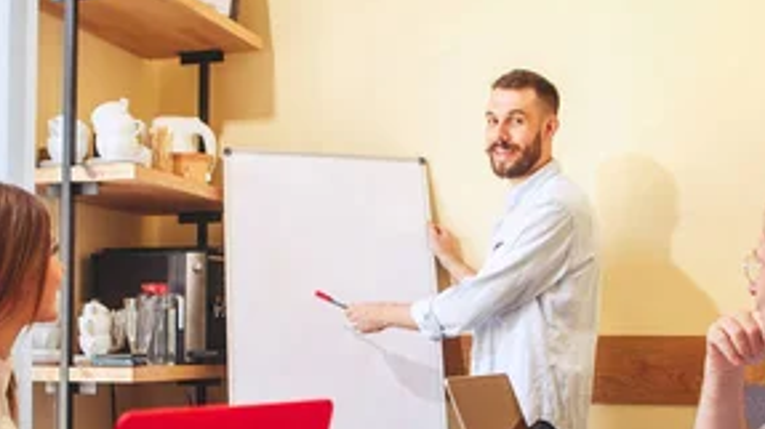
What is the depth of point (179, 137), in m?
3.18
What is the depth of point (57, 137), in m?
2.86
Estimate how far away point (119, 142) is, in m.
2.87
